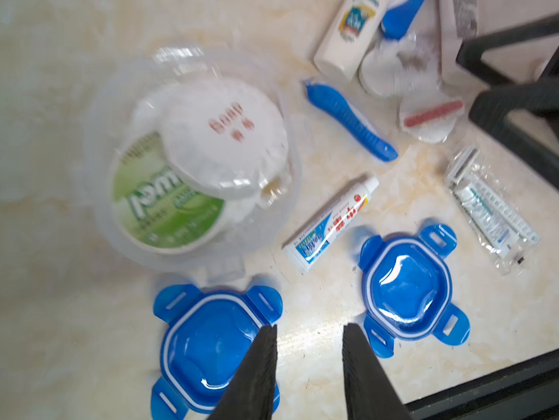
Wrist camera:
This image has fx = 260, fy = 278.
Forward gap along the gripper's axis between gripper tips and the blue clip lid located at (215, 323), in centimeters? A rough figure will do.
9 centimeters

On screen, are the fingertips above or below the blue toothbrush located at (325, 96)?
below

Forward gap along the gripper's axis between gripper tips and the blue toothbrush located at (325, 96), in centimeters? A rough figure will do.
19 centimeters

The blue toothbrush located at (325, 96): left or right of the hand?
right

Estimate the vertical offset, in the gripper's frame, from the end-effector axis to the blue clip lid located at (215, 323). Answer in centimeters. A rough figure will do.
10 centimeters down

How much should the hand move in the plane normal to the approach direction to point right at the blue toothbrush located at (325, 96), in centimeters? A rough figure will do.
2 centimeters right; 6 centimeters up

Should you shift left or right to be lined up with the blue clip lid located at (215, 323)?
left

